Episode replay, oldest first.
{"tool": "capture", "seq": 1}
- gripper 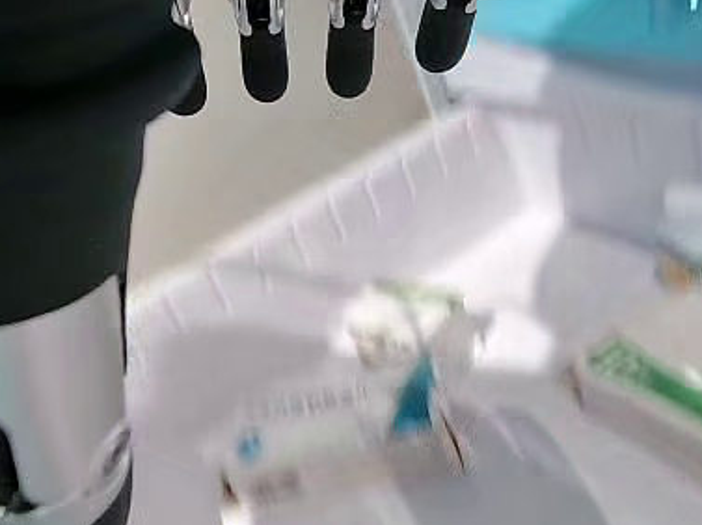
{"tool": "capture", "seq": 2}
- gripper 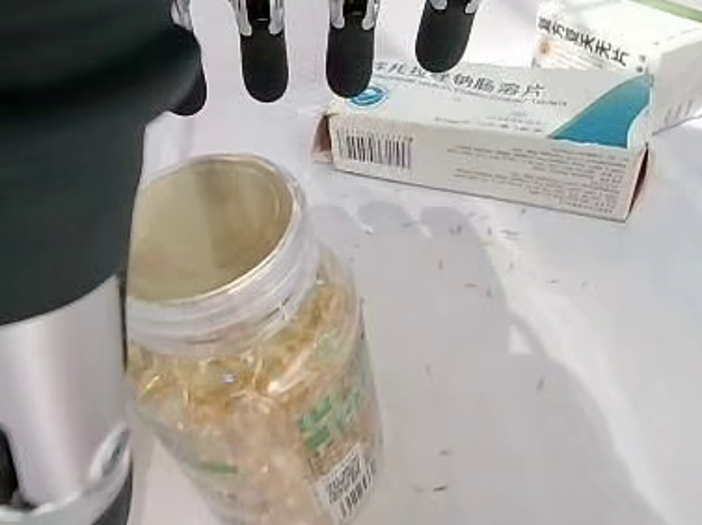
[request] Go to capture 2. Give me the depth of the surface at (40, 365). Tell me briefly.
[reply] About 2.5 inches from the camera.
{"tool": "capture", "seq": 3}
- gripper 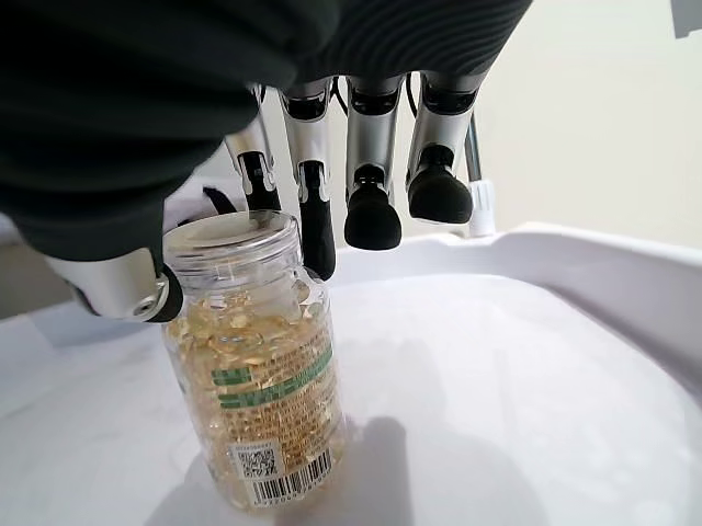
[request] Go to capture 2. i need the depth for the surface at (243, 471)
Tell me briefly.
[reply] That's 4.9 inches.
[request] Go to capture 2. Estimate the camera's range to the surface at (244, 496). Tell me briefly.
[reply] Around 5.2 inches.
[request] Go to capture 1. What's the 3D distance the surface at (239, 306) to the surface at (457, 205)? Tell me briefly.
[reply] ~6.6 inches
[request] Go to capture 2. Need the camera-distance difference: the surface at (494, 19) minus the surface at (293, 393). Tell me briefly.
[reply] About 6.7 inches.
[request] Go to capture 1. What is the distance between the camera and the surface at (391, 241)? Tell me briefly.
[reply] Close to 15.6 inches.
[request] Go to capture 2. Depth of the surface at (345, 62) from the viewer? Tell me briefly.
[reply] Estimated at 5.5 inches.
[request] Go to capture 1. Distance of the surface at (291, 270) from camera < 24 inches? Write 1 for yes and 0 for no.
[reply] 1
